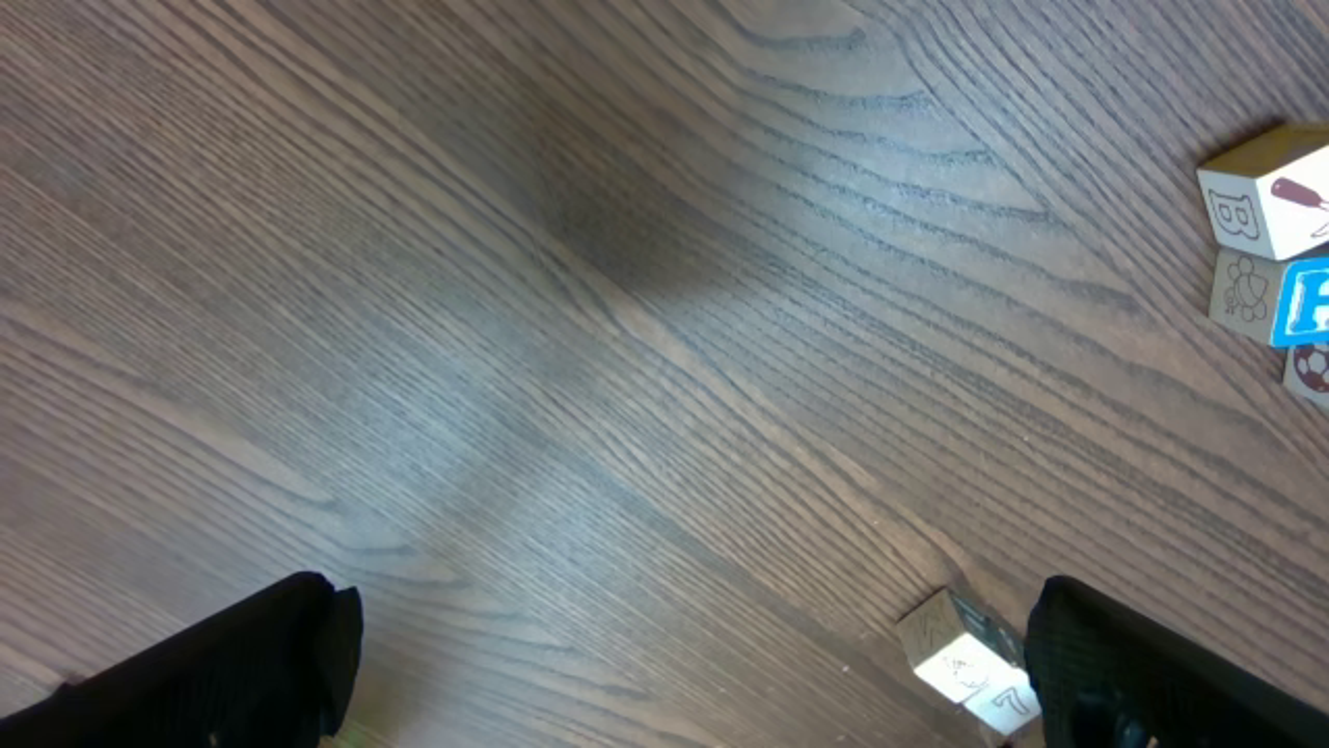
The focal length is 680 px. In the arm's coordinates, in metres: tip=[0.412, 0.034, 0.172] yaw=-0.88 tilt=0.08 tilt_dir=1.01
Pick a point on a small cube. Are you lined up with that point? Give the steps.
Small cube: pixel (1267, 179)
Spot straight below the gripper: (677, 290)
Gap right in the image ≈ 0.181 m
Gap up in the image ≈ 0.048 m
Image right, in the arm's axes = (cos(yaw), sin(yaw)) = (cos(-0.88), sin(-0.88)) = (0.637, -0.771)
Image up, in the arm's axes = (-sin(yaw), cos(yaw)) = (0.771, 0.637)
Move = gap right · image right + gap up · image up = 0.181 · (0.637, -0.771) + 0.048 · (0.771, 0.637) = (0.152, -0.109) m
New position = tip + move = (0.412, 0.034) + (0.152, -0.109) = (0.564, -0.075) m
Length of the move = √(0.152² + (-0.109)²) = 0.187 m
Lined up (within 0.02 m)? 0.187 ≥ 0.02, so no
